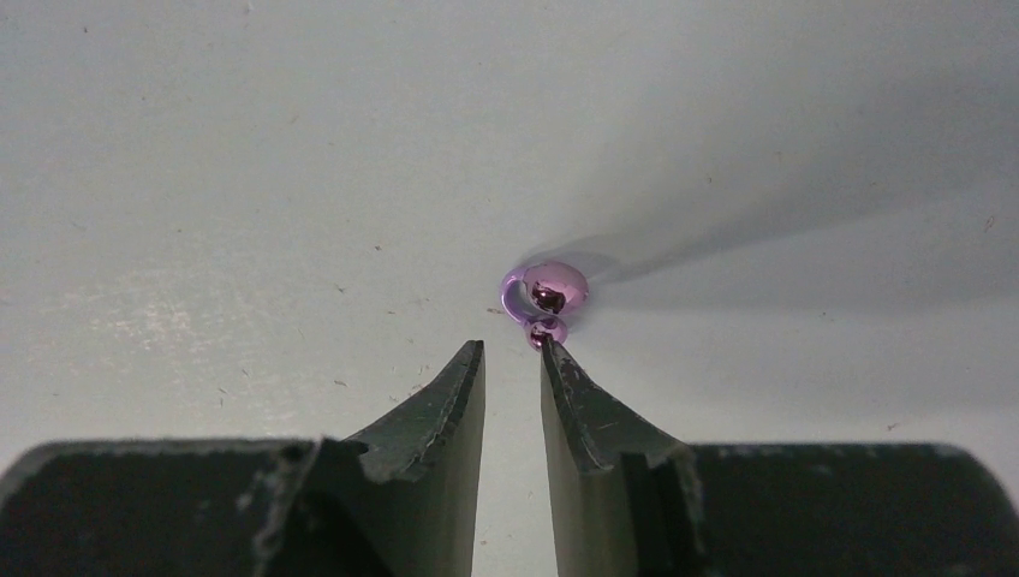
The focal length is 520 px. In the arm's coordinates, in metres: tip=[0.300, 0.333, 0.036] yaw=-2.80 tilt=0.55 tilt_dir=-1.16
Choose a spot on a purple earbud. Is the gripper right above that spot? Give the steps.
Purple earbud: pixel (542, 287)
Where the gripper would land: (514, 323)
Error right in the image ≈ 0.009 m
Error up in the image ≈ 0.013 m
Image right, in the arm's axes = (cos(yaw), sin(yaw)) = (cos(-2.80), sin(-2.80)) = (-0.942, -0.335)
Image up, in the arm's axes = (-sin(yaw), cos(yaw)) = (0.335, -0.942)
Move = error right × image right + error up × image up = 0.009 × (-0.942, -0.335) + 0.013 × (0.335, -0.942) = (-0.004, -0.015) m
New position = tip + move = (0.300, 0.333) + (-0.004, -0.015) = (0.296, 0.318) m
Length of the move = √((-0.004)² + (-0.015)²) = 0.016 m
Lined up (within 0.02 m)? 0.016 < 0.02, so yes
